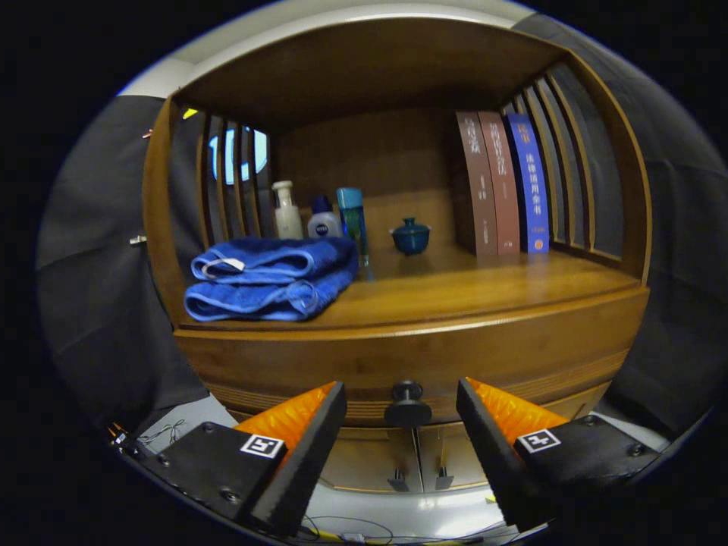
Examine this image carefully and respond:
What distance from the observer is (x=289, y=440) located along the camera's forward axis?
0.077 meters

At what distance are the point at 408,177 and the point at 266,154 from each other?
329 mm

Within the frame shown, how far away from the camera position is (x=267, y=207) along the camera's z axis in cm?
48.3

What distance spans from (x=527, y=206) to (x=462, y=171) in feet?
0.385

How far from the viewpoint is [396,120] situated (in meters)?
0.442

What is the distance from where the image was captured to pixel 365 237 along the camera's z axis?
1.321ft

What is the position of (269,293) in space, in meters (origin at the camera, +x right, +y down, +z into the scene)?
(-0.089, 0.021, 0.220)

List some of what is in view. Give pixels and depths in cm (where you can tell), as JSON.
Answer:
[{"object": "countertop", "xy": [484, 293], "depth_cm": 21.0}, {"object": "drawer", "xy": [409, 356], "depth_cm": 17.9}, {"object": "knob", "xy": [407, 402]}, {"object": "small lidded pot", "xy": [411, 236], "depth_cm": 39.2}]

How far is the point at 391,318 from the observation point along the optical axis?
0.632ft

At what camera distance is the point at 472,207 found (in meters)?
0.325

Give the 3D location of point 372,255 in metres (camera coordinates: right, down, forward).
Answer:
(0.015, -0.036, 0.451)

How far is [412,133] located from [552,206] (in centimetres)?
33.1

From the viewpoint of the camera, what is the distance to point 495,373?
173mm

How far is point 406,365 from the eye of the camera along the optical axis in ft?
0.596

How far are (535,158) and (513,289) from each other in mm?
258

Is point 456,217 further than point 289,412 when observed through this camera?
Yes

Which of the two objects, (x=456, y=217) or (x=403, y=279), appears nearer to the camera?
(x=403, y=279)

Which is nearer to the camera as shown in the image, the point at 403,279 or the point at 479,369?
the point at 479,369
